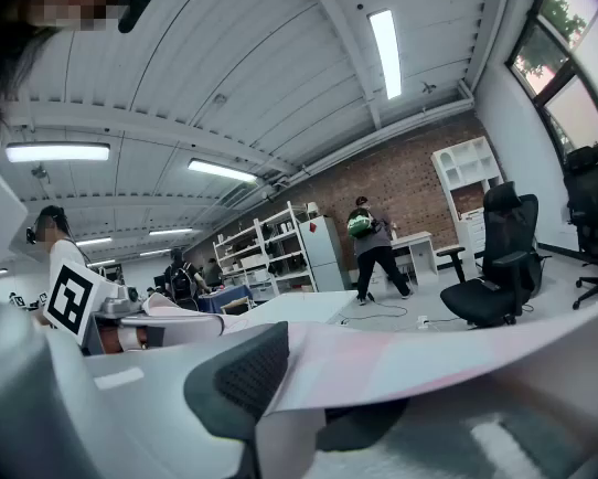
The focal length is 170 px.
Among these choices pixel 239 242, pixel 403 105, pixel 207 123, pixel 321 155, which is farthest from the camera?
pixel 239 242

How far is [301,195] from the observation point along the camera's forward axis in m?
3.588

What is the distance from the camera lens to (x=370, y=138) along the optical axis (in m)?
2.391

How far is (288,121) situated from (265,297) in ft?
11.287

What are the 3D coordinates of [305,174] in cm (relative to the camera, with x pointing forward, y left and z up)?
(318.2, -11.7, 127.9)

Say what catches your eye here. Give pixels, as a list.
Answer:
- tablecloth (422,359)

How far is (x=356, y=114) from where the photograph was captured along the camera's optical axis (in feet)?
7.261

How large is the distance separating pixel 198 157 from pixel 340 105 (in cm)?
223.4

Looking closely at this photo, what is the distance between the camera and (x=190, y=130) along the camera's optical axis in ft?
5.144

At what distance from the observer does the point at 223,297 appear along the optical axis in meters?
2.082

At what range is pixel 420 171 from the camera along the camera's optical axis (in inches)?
92.44

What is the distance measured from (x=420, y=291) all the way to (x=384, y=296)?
53.4 centimetres

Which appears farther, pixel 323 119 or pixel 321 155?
pixel 321 155

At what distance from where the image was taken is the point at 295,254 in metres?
3.080

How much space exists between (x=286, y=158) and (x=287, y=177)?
0.411 meters

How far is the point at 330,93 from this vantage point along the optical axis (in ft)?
5.671

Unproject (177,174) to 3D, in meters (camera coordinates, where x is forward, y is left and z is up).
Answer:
(2.386, 2.072, 1.108)

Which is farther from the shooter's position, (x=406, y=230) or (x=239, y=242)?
(x=239, y=242)
